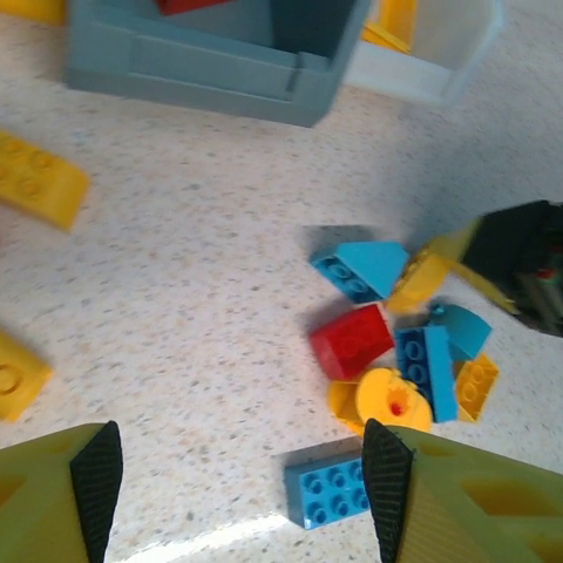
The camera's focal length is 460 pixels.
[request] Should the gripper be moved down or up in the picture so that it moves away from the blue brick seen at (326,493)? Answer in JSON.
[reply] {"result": "up"}
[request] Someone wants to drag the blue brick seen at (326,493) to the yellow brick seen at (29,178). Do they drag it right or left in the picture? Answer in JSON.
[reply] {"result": "left"}
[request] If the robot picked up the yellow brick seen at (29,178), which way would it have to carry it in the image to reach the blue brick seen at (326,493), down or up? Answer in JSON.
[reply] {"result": "down"}
